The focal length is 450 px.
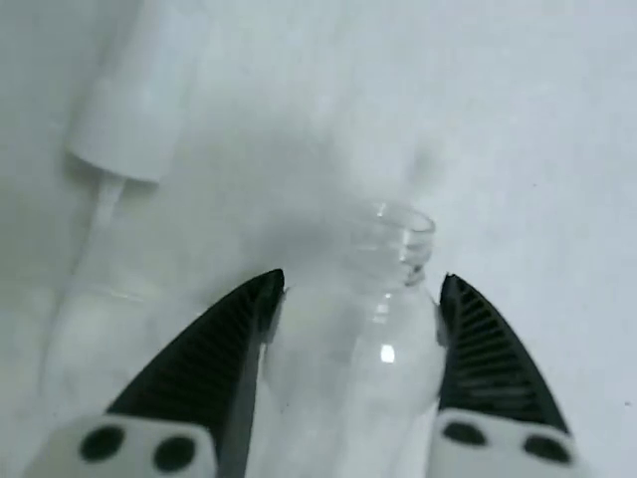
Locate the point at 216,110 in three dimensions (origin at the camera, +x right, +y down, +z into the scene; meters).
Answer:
(-0.030, -0.035, 0.123)

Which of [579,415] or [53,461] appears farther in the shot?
[579,415]

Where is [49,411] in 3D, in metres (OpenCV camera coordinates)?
(-0.085, 0.053, 0.138)

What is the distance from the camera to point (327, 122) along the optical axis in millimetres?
127

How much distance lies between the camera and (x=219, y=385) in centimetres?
9.1

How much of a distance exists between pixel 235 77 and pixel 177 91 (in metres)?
0.02

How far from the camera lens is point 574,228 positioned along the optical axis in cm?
14.3

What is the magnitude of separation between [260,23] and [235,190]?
45 millimetres

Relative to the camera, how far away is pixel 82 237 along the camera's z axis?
4.99 inches

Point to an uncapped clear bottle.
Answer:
(383, 319)

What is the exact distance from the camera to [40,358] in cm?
13.4

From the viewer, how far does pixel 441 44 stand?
12.6 cm

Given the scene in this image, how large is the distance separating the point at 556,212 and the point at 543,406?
74mm

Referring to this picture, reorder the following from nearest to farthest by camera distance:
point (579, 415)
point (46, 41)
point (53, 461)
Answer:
point (53, 461), point (46, 41), point (579, 415)

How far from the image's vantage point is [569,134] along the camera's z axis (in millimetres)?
136

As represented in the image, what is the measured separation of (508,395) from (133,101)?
4.52 inches

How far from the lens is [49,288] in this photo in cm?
12.9

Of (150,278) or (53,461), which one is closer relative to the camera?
(53,461)
